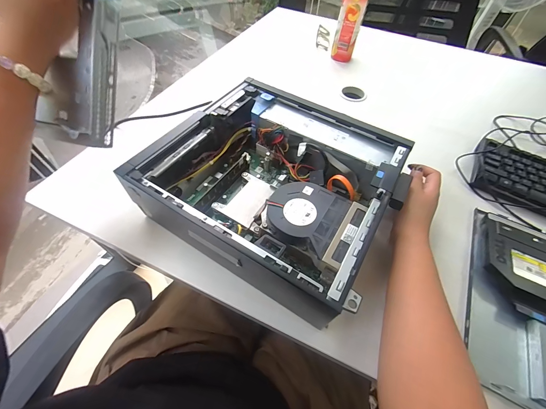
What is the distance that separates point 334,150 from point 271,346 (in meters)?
0.382

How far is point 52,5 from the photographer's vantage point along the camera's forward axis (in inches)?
9.63

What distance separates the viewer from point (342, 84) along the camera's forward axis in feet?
2.092

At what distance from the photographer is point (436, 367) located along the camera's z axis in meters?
0.241

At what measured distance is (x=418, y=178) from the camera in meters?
0.365

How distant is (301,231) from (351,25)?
0.608 m

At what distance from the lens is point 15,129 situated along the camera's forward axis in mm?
260

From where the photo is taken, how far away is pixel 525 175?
17.62 inches

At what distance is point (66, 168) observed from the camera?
1.449ft

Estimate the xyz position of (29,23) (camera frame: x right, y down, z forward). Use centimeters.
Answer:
(-23.8, -17.7, 24.5)

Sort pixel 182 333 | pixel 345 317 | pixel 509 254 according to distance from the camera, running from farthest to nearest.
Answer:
pixel 182 333, pixel 509 254, pixel 345 317

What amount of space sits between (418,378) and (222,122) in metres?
0.410

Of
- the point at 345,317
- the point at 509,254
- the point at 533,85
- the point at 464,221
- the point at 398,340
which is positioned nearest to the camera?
the point at 398,340

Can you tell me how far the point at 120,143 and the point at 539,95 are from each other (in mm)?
1200

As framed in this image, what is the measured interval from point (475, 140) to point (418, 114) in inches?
5.12

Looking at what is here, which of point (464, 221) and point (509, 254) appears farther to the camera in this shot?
point (464, 221)

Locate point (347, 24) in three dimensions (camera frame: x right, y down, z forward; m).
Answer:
(0.190, -0.457, 0.637)

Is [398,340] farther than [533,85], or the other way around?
[533,85]

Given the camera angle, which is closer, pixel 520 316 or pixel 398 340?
pixel 398 340

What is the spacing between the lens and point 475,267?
36.1cm

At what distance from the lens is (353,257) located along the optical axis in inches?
10.56

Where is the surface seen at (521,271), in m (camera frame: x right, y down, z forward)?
(0.339, 0.092, 0.343)

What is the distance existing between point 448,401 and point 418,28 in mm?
1149
